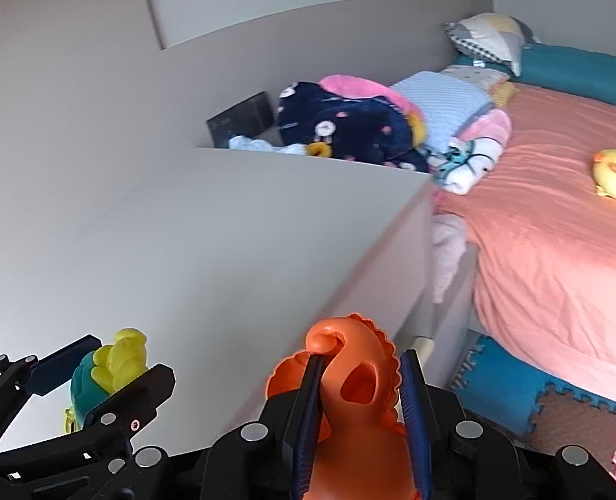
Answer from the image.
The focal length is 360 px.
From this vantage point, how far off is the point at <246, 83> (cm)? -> 72.5 centimeters
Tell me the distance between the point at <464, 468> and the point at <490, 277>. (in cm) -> 77.5 centimeters
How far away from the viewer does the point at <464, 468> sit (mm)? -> 61 millimeters
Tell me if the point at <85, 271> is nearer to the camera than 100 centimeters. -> yes
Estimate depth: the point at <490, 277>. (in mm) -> 734 millimeters
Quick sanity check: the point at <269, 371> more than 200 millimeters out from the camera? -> yes
